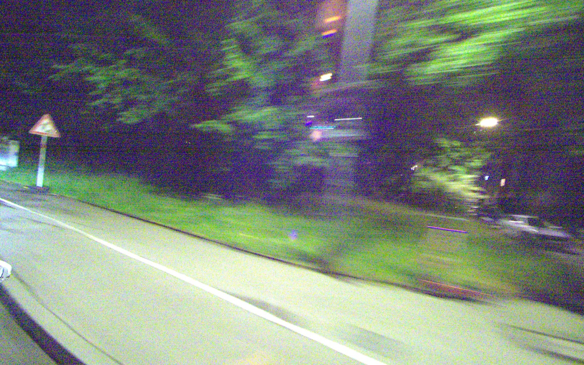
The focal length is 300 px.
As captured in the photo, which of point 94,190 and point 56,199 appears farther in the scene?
point 94,190

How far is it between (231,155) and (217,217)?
302cm

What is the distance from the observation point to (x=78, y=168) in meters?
15.0

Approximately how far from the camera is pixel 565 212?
25394 mm

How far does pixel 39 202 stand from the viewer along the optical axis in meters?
8.52

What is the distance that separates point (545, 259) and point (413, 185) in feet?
48.9

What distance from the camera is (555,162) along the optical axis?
736 centimetres

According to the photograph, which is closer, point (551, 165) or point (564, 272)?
point (564, 272)

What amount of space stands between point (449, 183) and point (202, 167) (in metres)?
16.1

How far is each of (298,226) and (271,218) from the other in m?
0.89

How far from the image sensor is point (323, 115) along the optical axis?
17.9 feet

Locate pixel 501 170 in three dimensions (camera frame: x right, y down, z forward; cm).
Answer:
(3577, -331, 5154)

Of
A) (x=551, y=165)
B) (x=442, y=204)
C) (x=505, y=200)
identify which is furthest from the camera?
(x=505, y=200)

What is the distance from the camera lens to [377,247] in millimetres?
6251

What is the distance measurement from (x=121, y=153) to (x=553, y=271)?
29.6 metres

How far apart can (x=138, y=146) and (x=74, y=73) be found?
1447cm

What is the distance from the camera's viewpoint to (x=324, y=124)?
5.59 m

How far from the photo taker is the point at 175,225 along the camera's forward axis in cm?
744

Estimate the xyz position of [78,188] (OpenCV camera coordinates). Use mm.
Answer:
(-7936, -73, 11084)

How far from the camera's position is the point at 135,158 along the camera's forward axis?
24737mm

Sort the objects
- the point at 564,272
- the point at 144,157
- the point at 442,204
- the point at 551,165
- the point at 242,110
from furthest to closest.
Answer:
the point at 144,157
the point at 442,204
the point at 242,110
the point at 551,165
the point at 564,272

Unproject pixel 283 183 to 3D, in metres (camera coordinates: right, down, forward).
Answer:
(-0.32, -0.21, 9.34)

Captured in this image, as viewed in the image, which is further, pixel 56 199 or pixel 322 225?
pixel 56 199
